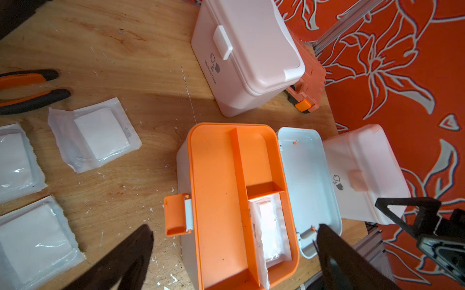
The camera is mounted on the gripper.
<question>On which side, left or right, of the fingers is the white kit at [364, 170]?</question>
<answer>Right, as far as I can tell.</answer>
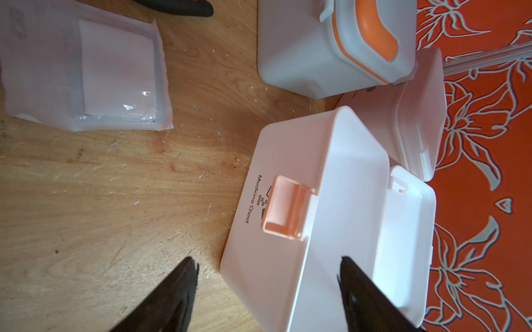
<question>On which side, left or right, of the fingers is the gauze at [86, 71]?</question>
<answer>Left, as far as I can tell.</answer>
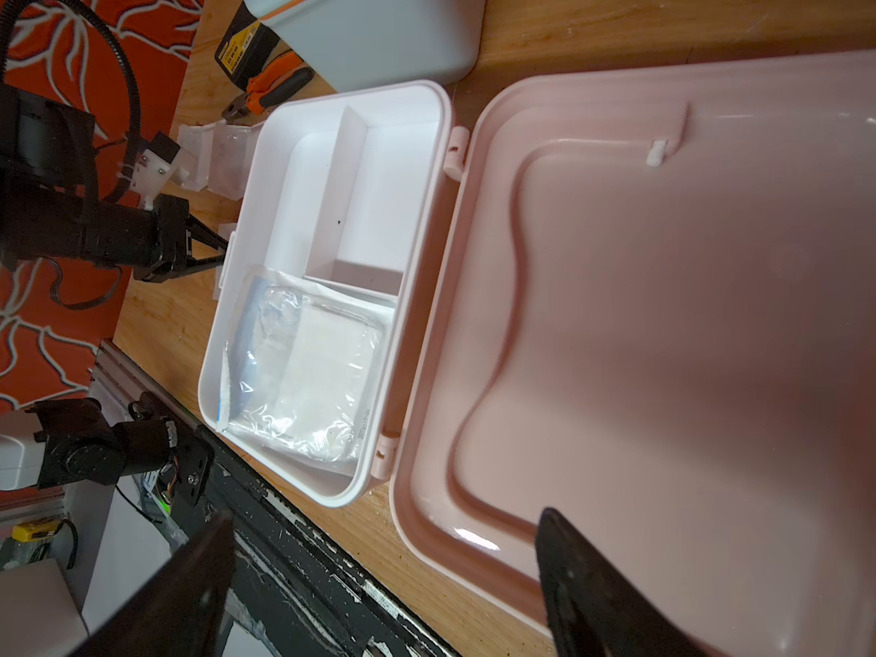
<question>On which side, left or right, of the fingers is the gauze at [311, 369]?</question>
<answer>Left, as far as I can tell.</answer>
